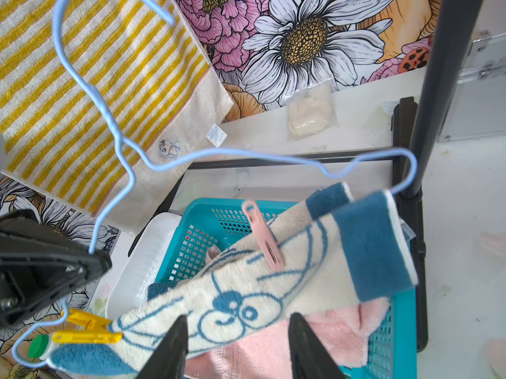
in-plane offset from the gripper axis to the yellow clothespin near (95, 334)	0.13 meters to the left / 0.10 meters down
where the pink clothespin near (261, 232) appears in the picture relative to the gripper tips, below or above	above
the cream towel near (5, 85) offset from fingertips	0.28 meters to the left / 0.09 meters up / 0.22 meters forward
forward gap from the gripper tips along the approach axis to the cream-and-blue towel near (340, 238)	0.09 meters
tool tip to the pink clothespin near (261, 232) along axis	0.09 meters
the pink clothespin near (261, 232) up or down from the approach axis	down
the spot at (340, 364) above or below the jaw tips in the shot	below
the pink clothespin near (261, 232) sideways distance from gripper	0.02 meters to the right
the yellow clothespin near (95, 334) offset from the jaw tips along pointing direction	0.06 meters
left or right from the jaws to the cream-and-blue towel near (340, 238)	right
